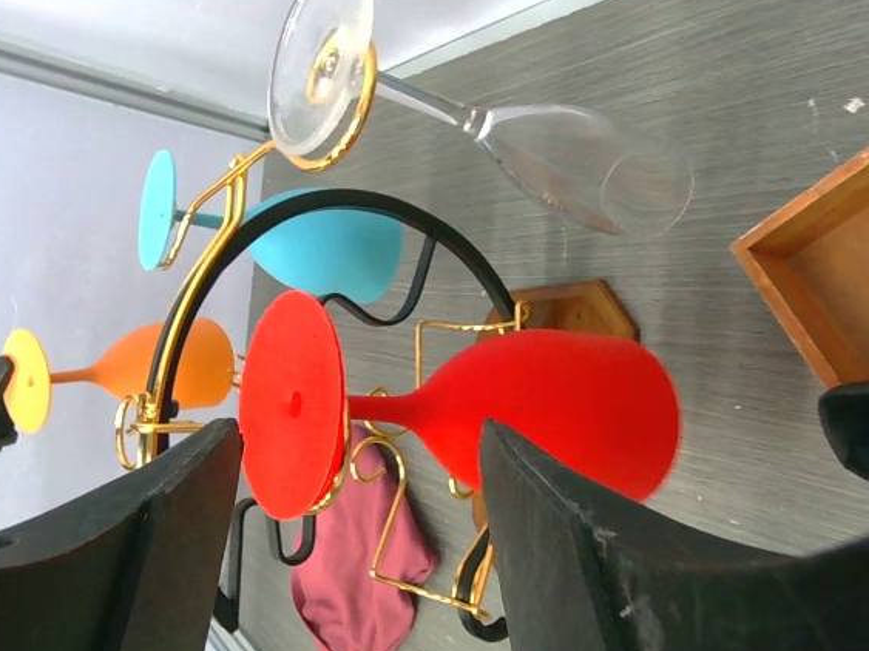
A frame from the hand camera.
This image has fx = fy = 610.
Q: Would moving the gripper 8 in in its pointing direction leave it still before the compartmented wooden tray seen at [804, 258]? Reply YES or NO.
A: NO
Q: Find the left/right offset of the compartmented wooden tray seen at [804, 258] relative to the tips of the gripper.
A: Probably 23 cm to the right.
